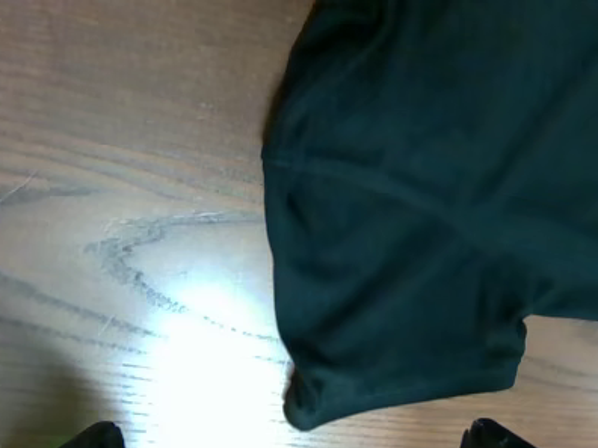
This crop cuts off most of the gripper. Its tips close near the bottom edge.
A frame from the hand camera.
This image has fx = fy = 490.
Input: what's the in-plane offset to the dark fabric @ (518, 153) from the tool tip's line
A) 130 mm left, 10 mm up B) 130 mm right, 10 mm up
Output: B
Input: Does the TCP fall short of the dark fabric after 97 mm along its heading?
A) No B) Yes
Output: B
